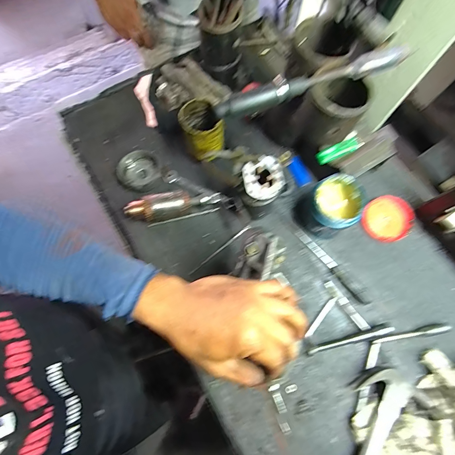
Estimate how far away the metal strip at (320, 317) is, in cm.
53.4
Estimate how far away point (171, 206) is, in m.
0.553
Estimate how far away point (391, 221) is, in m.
0.585
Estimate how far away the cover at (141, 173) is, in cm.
60.3
